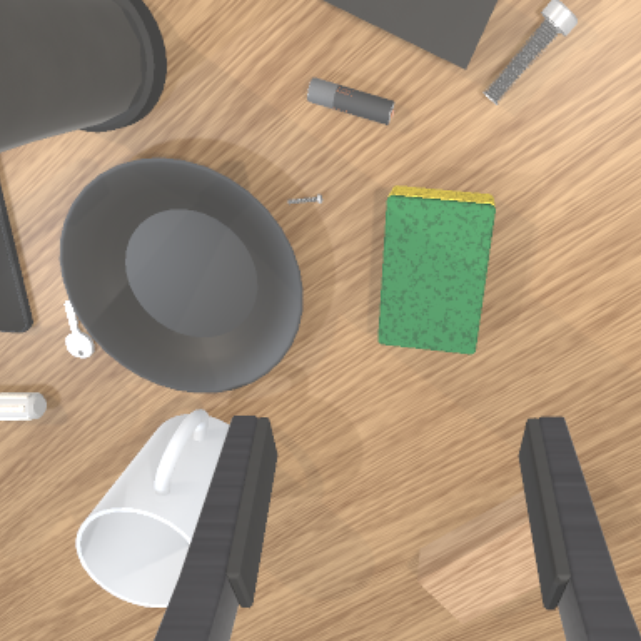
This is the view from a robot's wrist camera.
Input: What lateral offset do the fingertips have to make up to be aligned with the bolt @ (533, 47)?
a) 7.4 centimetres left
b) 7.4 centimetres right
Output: b) 7.4 centimetres right
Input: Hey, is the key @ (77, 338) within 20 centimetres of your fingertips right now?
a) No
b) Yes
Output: a) No
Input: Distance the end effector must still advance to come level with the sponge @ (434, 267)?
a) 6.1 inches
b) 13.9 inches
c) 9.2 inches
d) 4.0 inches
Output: c) 9.2 inches
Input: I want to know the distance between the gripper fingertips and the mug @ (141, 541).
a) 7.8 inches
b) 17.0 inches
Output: b) 17.0 inches
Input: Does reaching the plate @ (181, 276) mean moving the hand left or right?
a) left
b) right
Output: a) left
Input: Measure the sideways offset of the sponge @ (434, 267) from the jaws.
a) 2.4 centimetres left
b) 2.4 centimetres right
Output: b) 2.4 centimetres right
